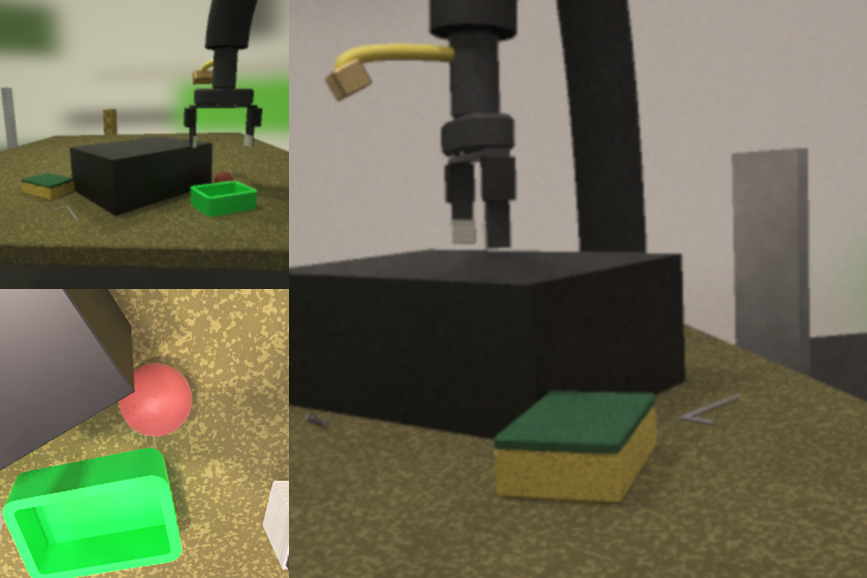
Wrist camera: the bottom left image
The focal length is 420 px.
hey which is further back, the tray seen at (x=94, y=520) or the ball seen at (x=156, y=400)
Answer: The tray
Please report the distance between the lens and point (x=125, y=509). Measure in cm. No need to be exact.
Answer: Approximately 28 cm
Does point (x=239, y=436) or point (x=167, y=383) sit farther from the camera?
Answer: Point (x=239, y=436)
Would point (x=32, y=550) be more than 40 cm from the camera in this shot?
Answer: No
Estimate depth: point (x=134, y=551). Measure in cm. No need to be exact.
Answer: Approximately 27 cm
